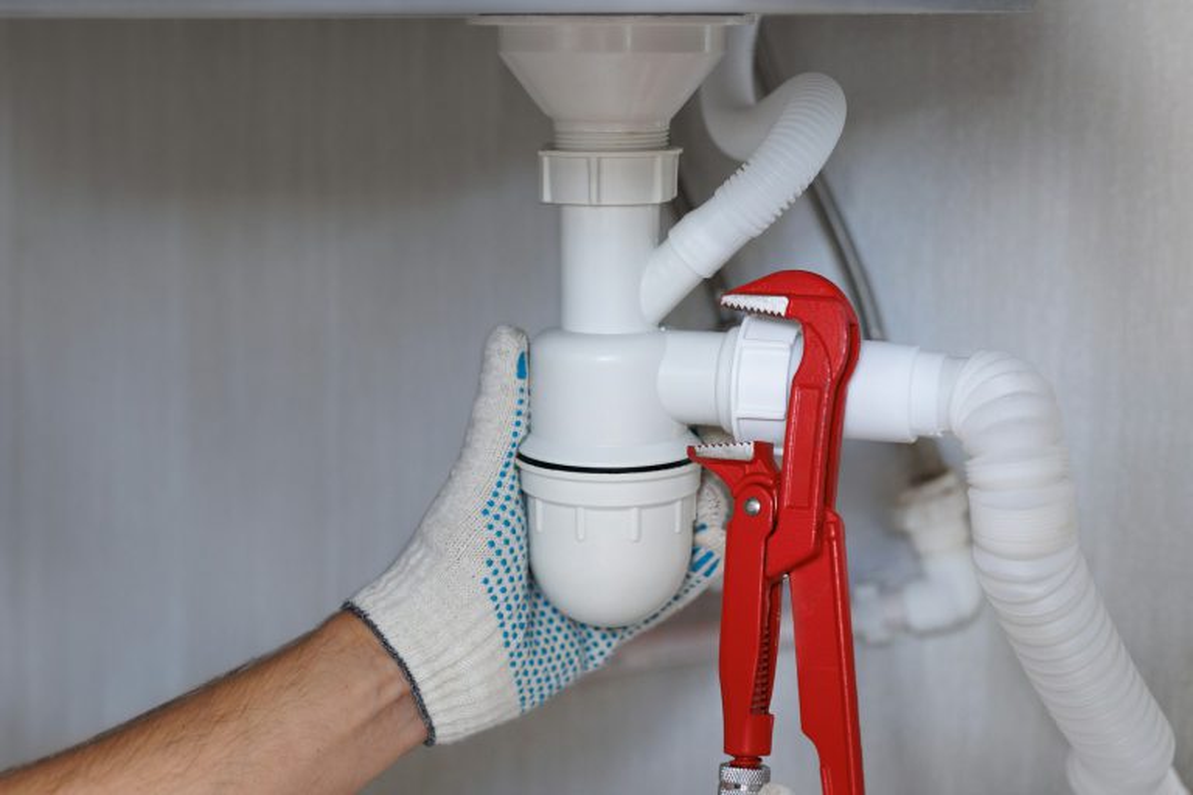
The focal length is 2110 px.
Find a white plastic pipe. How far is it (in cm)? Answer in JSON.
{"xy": [747, 193], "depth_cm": 83.4}
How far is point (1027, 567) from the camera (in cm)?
80.2
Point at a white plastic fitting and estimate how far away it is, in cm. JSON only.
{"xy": [937, 567], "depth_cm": 98.7}
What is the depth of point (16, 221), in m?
1.083
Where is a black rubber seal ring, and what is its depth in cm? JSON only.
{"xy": [603, 468], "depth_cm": 84.3}
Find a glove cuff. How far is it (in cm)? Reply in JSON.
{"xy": [441, 654], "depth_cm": 87.4}
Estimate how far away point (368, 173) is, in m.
1.066
